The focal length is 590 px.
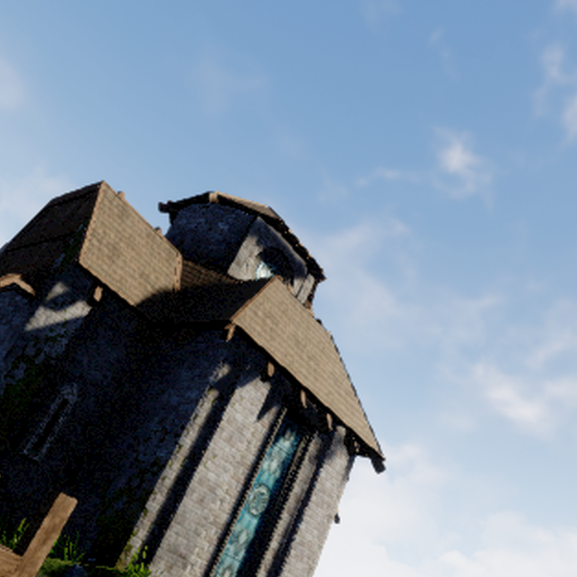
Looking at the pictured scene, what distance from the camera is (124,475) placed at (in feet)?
42.8

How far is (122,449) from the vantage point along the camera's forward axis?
1375cm

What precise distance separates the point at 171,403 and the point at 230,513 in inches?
116

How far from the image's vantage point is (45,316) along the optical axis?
45.2 ft

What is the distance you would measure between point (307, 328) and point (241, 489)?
5476mm

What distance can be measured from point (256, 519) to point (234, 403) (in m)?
3.19

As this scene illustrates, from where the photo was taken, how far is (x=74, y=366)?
47.1 ft

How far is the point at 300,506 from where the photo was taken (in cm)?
1514

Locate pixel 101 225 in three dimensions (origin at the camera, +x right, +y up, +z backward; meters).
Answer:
(-4.74, 1.50, -15.88)

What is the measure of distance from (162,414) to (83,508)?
8.84 ft

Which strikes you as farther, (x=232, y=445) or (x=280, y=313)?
(x=280, y=313)

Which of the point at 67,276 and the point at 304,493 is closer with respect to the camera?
the point at 67,276

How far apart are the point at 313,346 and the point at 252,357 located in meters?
3.32

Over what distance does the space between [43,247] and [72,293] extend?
3.22 m

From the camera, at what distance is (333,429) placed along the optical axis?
1622 centimetres

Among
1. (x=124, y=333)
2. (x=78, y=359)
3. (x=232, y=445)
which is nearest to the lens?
(x=232, y=445)

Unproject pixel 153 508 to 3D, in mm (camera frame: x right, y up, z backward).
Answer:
(-2794, -4636, -12040)

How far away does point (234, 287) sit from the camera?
17.8m

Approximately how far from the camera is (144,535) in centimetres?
1182

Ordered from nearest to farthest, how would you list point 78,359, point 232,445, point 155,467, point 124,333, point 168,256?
point 155,467 → point 232,445 → point 78,359 → point 124,333 → point 168,256

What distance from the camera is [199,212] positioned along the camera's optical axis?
67.9ft

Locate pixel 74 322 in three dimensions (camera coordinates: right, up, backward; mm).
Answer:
(-4988, -910, -14276)

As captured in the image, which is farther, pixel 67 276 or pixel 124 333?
pixel 124 333
